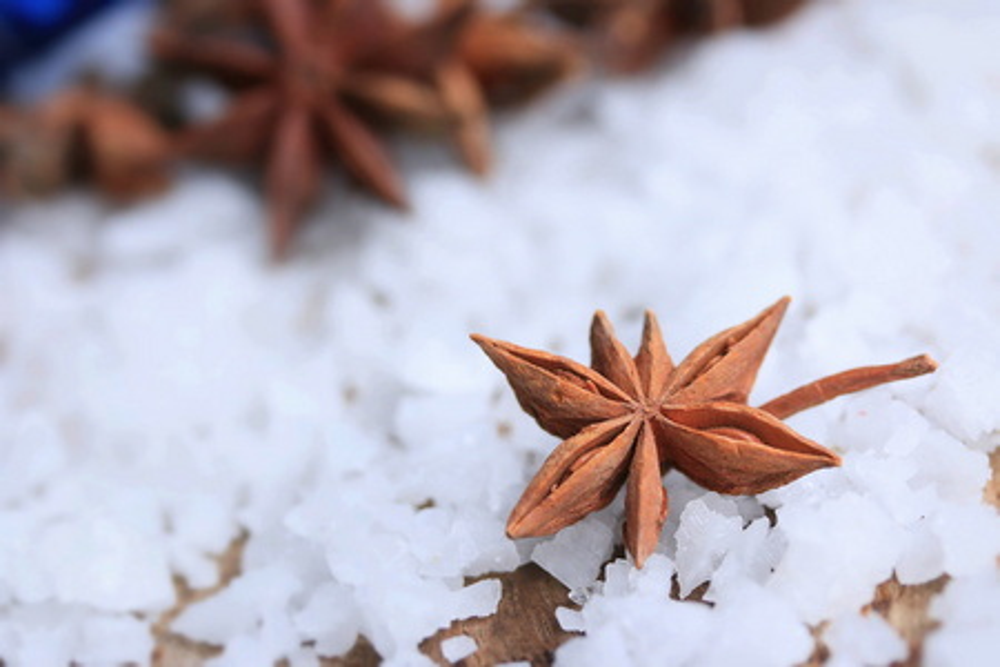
less depth (the brown star anise at x=665, y=423 vs the spot at x=227, y=392): the brown star anise at x=665, y=423
the spot at x=790, y=461-the spot at x=72, y=359 closer to camera: the spot at x=790, y=461
the spot at x=367, y=296 distance from viewpoint: 146 mm
the brown star anise at x=665, y=423–the spot at x=367, y=296 distance: 45 mm
